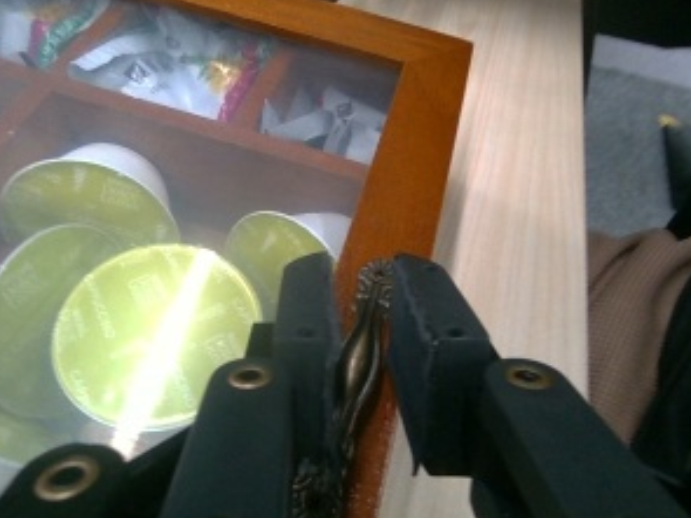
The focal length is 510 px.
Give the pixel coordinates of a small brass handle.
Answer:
[354,359]

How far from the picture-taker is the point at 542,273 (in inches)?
8.33

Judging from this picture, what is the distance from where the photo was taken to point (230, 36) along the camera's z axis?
189 mm

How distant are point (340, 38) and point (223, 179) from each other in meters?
0.076

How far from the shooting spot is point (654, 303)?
0.835ft

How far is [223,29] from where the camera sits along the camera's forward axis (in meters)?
0.190

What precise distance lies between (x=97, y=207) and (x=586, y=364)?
0.175 metres

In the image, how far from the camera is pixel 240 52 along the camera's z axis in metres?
0.185

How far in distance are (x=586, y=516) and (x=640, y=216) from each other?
1.318 metres

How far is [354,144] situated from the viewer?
0.549ft

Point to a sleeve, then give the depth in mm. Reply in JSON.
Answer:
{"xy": [635, 301], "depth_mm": 253}

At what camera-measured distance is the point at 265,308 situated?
121 mm

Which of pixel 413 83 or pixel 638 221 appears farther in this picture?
pixel 638 221

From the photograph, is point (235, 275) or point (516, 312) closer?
point (235, 275)

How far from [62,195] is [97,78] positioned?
0.058 metres

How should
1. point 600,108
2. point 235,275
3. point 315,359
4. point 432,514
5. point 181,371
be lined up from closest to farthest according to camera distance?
point 315,359, point 181,371, point 235,275, point 432,514, point 600,108

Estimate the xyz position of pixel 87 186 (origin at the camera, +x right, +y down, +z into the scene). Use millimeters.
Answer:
(-70, -20, 134)

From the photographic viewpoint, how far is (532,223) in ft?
0.742

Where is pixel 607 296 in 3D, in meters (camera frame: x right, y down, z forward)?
(0.126, 0.018, 0.253)
